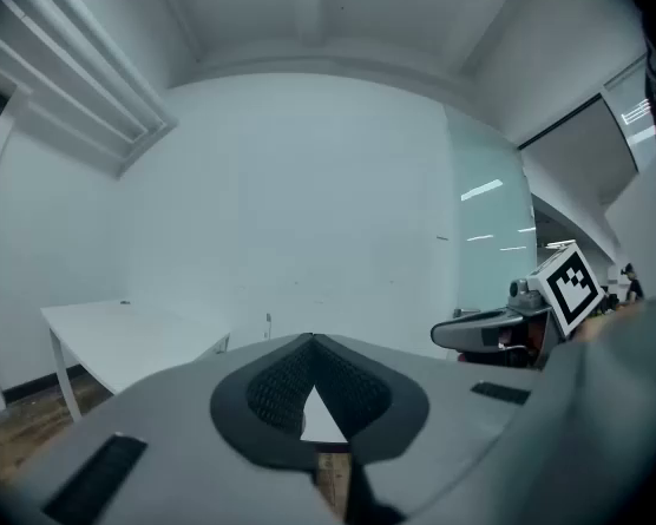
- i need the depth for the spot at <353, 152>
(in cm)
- The spot at <353, 152> sits about 90.7 centimetres away.
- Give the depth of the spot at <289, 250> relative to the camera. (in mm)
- Approximately 872 millimetres.
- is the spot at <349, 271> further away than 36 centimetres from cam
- Yes.
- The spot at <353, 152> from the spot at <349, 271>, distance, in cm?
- They're about 67.4 centimetres apart.
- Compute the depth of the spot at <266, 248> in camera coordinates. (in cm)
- About 86.3 centimetres from the camera.
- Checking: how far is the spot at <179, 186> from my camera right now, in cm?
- That's 82.8 centimetres.
